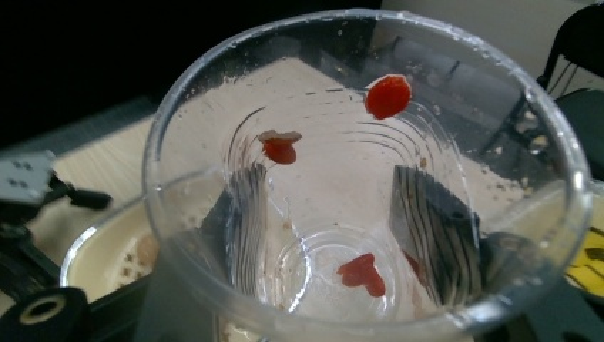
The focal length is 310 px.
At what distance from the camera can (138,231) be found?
23.7 cm

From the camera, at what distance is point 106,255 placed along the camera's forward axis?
22.1 centimetres

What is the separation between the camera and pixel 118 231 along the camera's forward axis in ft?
0.759

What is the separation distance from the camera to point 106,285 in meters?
0.208

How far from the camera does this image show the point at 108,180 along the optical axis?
1.087 feet

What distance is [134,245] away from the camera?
0.229m

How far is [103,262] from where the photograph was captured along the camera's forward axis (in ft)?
0.713

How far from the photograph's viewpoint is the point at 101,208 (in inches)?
12.10

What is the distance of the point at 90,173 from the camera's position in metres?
0.335
